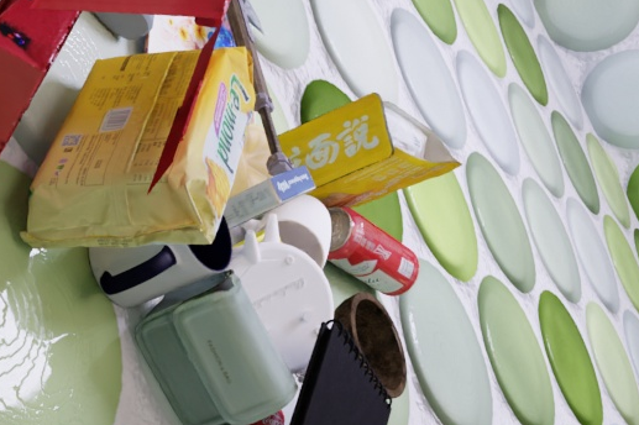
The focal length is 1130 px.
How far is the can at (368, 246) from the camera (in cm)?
137.3
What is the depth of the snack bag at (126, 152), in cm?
95.4
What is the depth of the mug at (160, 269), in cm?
96.0
